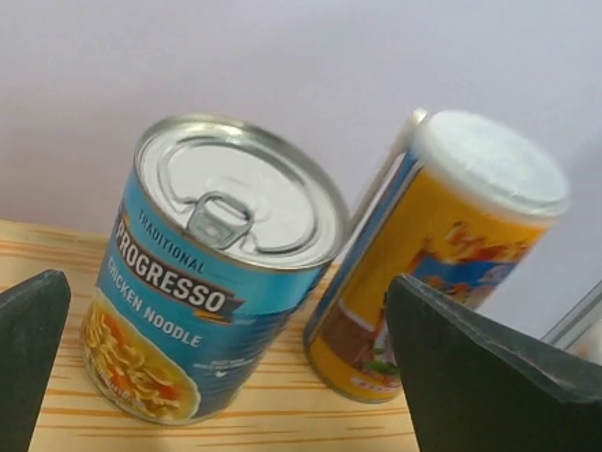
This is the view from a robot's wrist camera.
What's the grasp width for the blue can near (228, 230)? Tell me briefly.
Approximately 7.4 centimetres.
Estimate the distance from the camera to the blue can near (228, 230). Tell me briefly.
Roughly 17.7 centimetres from the viewpoint.
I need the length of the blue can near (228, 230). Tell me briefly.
That's around 13.2 centimetres.
